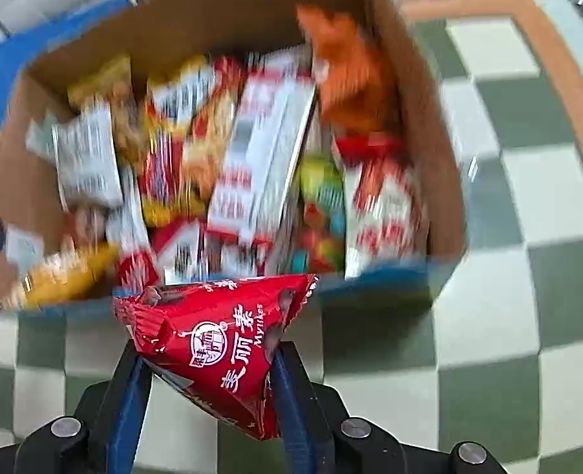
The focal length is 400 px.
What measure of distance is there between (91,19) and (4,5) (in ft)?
1.04

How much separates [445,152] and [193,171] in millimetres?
186

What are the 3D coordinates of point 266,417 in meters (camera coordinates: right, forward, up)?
(-0.006, 0.110, -0.053)

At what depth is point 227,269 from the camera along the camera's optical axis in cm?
27.5

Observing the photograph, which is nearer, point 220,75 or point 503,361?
point 503,361

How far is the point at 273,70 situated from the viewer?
1.010ft

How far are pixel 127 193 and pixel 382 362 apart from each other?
23.7cm

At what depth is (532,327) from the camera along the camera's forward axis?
24.0cm

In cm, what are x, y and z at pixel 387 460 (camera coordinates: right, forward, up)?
(2.1, 6.9, -4.3)

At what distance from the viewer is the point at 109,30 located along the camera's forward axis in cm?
29.5

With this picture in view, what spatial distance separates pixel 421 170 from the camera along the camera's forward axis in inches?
9.67

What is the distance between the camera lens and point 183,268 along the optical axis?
0.970 ft

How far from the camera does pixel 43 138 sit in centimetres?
33.1

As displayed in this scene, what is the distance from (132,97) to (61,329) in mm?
241

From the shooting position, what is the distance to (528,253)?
256mm

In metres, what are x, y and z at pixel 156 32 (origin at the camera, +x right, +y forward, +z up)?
(-0.112, 0.307, 0.185)

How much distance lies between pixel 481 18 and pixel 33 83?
45.7 cm

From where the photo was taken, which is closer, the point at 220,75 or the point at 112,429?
the point at 112,429

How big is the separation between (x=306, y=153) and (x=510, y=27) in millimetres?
265

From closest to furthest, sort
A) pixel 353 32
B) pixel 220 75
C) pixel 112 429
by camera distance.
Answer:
pixel 112 429, pixel 353 32, pixel 220 75

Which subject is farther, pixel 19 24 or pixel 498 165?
pixel 19 24

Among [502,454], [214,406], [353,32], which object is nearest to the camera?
[214,406]

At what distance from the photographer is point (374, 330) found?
26.8 centimetres
